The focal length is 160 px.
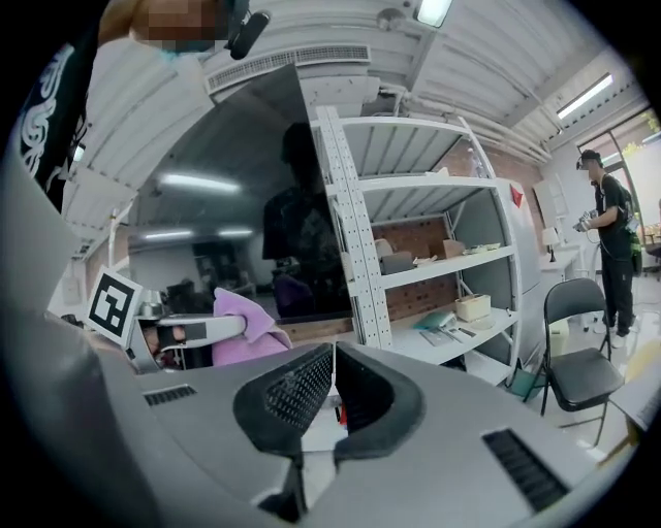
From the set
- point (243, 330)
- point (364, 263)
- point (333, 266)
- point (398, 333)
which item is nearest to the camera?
point (243, 330)

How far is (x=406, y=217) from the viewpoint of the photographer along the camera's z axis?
4.409 ft

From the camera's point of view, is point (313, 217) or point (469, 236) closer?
point (313, 217)

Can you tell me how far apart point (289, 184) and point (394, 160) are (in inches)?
49.72

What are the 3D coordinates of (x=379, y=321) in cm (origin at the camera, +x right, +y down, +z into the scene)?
(19.6, 23.9, 63.6)

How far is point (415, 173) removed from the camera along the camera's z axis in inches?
52.49

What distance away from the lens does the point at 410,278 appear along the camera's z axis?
653 mm

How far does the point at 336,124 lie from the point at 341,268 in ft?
2.895

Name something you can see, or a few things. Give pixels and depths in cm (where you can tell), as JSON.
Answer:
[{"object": "cloth", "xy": [251, 345], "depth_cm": 18.7}, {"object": "TV screen", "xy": [232, 222]}]

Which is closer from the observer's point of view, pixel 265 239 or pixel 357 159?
pixel 265 239

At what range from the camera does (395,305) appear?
52.97 inches

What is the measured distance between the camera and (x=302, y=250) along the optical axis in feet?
0.937

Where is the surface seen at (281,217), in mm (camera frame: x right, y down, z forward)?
(-103, -95, 288)

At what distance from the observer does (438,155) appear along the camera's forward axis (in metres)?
1.044

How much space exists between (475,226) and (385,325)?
1.194m

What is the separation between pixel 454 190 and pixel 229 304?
4.196 ft

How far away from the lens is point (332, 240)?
282 mm

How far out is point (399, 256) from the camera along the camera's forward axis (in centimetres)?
68.8
